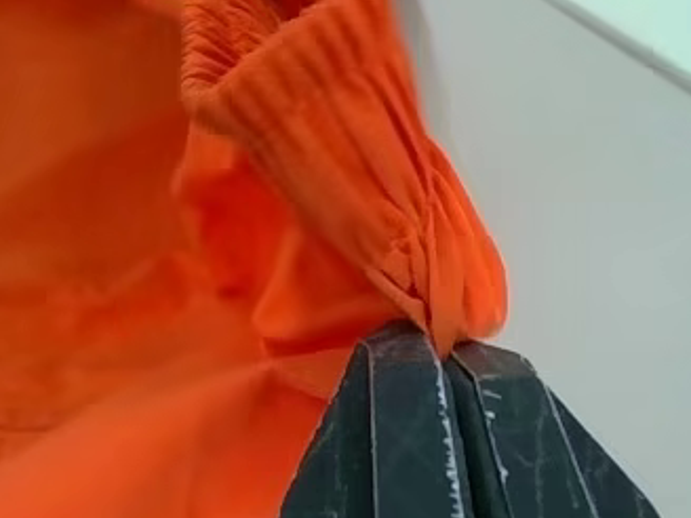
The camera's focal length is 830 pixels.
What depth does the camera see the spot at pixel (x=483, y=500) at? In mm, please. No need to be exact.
64 millimeters
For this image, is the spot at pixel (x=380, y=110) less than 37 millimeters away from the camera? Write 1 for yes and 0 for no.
0
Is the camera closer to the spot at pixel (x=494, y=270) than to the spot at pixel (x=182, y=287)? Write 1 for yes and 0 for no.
1
